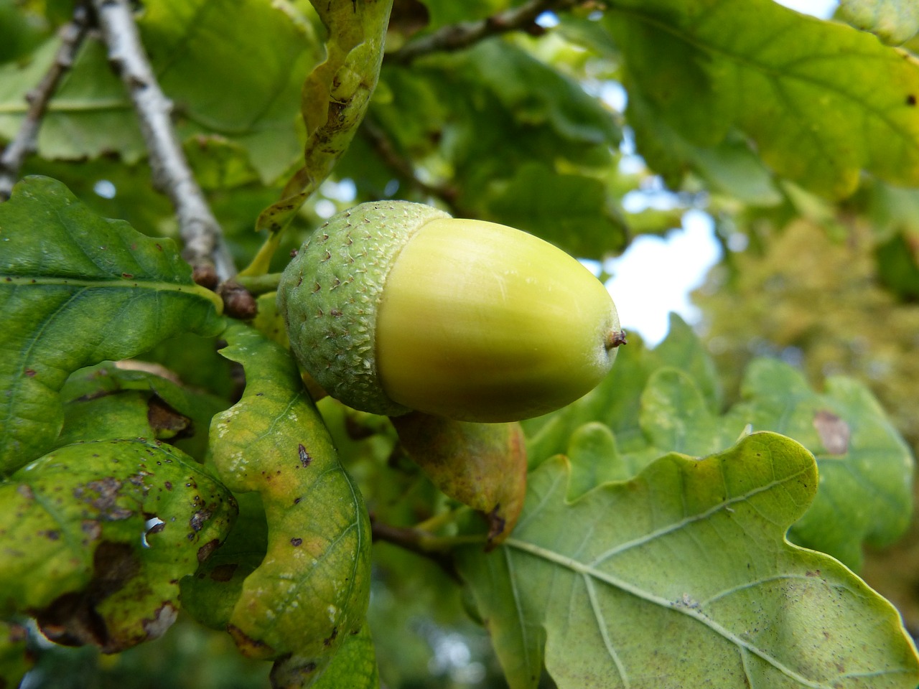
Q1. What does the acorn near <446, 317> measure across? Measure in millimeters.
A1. 16 mm

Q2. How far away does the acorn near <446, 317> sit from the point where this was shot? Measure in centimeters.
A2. 7.4 cm

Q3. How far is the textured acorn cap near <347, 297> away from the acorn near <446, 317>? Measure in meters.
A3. 0.008 m

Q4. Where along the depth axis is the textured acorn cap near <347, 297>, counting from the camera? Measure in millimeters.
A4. 75 mm

